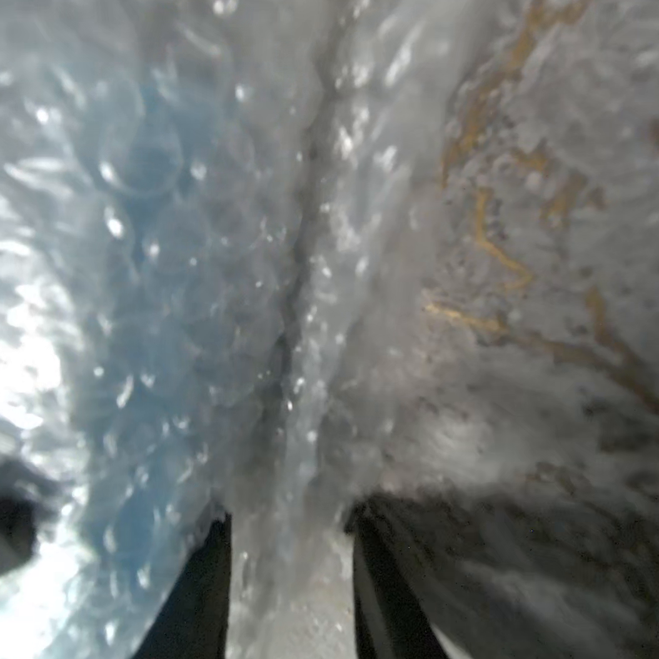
Prompt: Left of the end effector or right of it, where's the bubble wrap at pixel (74, 96)?
Response: Should be left.

